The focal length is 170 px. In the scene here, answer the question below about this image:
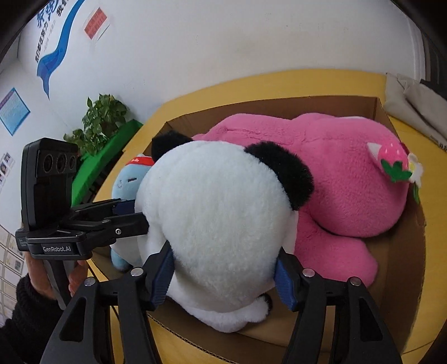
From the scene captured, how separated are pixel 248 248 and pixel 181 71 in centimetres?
84.1

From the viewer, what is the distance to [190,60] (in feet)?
1.969

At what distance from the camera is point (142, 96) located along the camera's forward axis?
32.88 inches

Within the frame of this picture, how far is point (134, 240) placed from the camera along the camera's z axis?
173 millimetres

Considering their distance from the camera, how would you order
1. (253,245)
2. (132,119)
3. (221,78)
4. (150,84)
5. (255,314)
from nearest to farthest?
(253,245) → (255,314) → (221,78) → (150,84) → (132,119)

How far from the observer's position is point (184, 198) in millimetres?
109

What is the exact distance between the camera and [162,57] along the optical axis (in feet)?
1.997

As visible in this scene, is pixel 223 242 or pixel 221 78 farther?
pixel 221 78

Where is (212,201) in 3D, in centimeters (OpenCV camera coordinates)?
(-0.6, 0.6, 10.6)

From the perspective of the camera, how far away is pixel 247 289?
112 millimetres

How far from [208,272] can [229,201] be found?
0.050 meters

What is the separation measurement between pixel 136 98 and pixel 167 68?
13.29 inches

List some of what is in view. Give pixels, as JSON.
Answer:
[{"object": "potted plant", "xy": [99, 117]}, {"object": "pink plush", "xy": [340, 174]}, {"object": "box", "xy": [396, 252]}]

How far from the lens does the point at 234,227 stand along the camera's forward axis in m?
0.103

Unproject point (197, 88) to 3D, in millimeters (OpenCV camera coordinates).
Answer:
(-118, -491, 710)

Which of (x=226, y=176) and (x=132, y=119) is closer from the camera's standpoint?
(x=226, y=176)

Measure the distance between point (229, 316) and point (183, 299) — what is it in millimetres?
49

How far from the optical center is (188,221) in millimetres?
108
